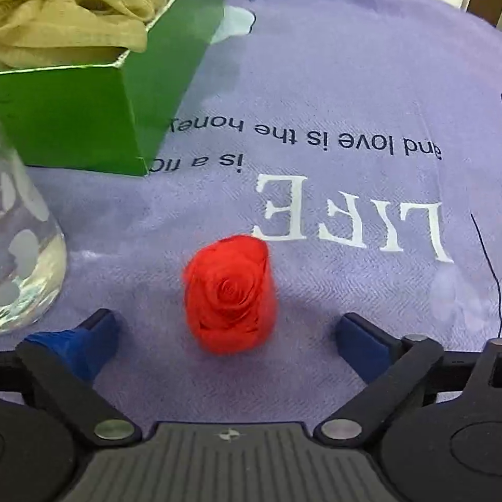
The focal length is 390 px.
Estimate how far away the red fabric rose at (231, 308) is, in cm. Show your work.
Real size ≈ 4.0 cm
Edges: (221, 239), (238, 352)
Size in pixels = √((238 - 221)² + (352 - 239)²) = 114 px
Distance = focal length × real size / size in pixels = 390 × 4.0 / 114 = 13.7 cm
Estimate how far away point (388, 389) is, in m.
0.07
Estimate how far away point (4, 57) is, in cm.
14.4
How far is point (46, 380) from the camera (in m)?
0.07
